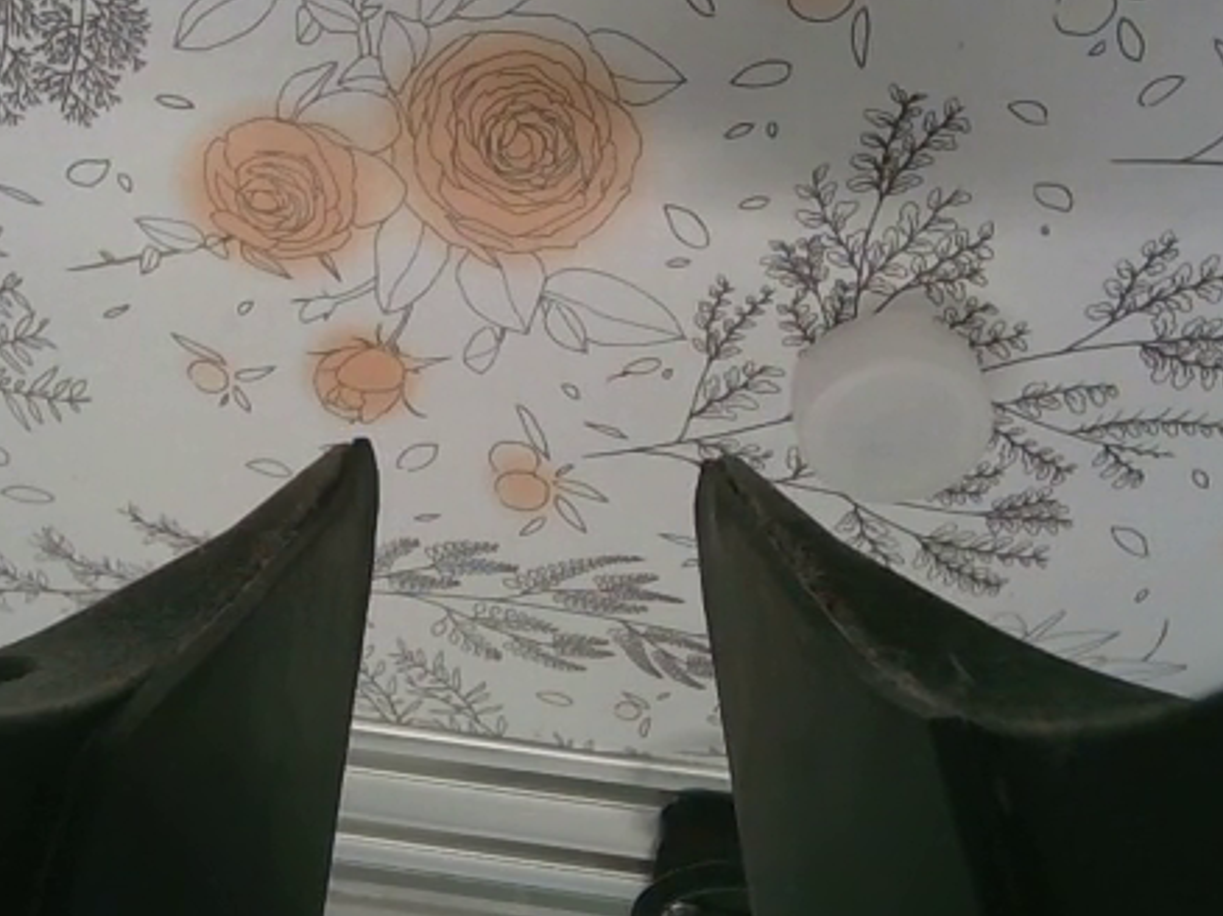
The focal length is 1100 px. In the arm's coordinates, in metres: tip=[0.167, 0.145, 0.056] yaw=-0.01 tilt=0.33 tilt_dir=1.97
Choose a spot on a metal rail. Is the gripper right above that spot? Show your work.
Metal rail: at (490, 786)
Going straight down, the gripper lands at: (576, 295)
Error right in the image: about -0.019 m
Error up in the image: about -0.141 m
Image right, in the arm's axes = (cos(yaw), sin(yaw)) = (cos(-0.01), sin(-0.01)) = (1.000, -0.010)
Image up, in the arm's axes = (-sin(yaw), cos(yaw)) = (0.010, 1.000)
Move = error right * image right + error up * image up = -0.019 * (1.000, -0.010) + (-0.141) * (0.010, 1.000) = (-0.020, -0.141) m
Goal = tip + move = (0.167, 0.145) + (-0.020, -0.141) = (0.147, 0.004) m
Length of the move = sqrt((-0.020)^2 + (-0.141)^2) = 0.142 m
Lined up (within 0.02 m)? 0.142 >= 0.02, so no
